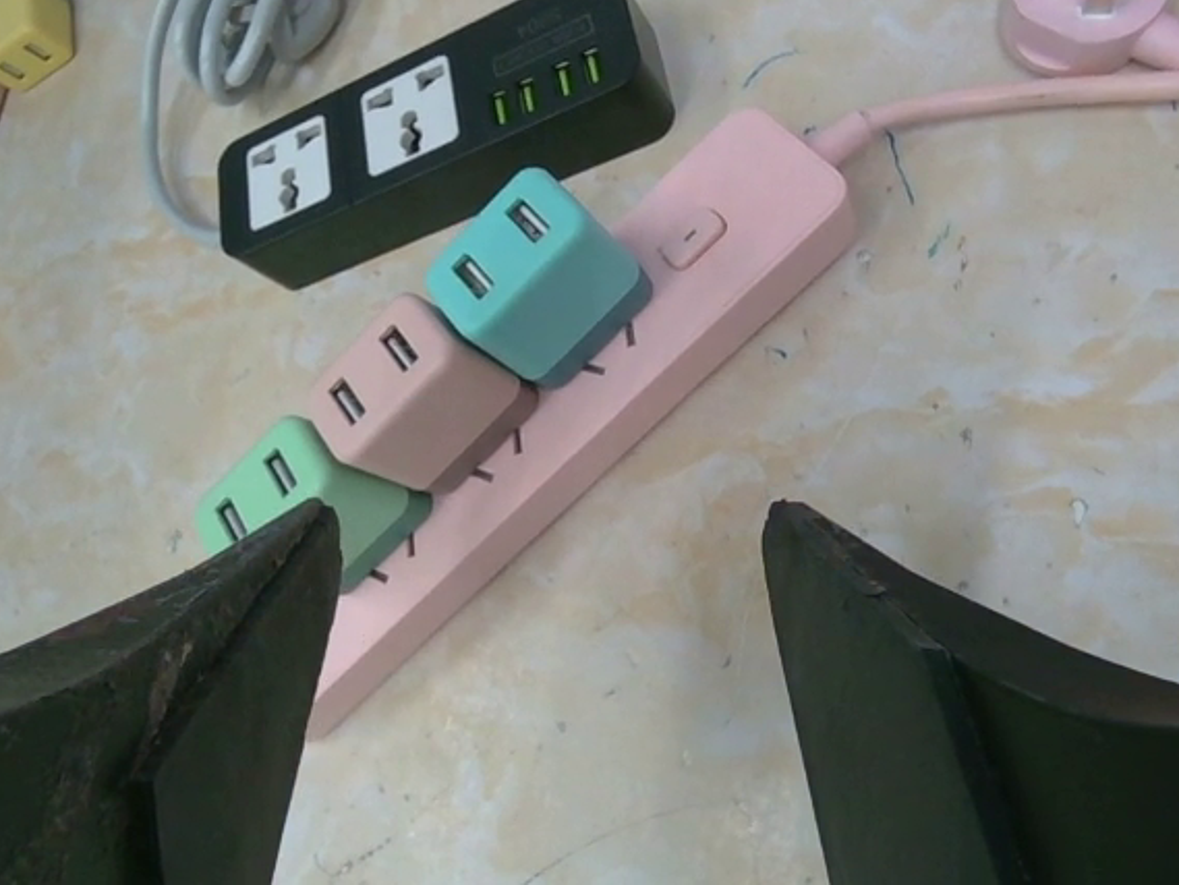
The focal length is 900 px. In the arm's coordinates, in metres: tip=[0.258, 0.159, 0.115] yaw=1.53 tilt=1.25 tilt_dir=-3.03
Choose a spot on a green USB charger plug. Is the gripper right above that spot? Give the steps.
Green USB charger plug: at (539, 284)
Where the gripper would land: (722, 593)
Offset right in the picture: about -0.020 m
Offset up in the picture: about 0.061 m
Picture right, in the arm's axes = (cos(yaw), sin(yaw)) = (cos(1.53), sin(1.53)) = (0.041, 0.999)
Picture up, in the arm's axes = (-sin(yaw), cos(yaw)) = (-0.999, 0.041)
Move = offset right * picture right + offset up * picture up = -0.020 * (0.041, 0.999) + 0.061 * (-0.999, 0.041) = (-0.062, -0.017) m
Goal = tip + move = (0.258, 0.159) + (-0.062, -0.017) = (0.196, 0.142) m
Length of the move = sqrt((-0.062)^2 + (-0.017)^2) = 0.064 m
Lined up (within 0.02 m)? 0.064 >= 0.02, so no
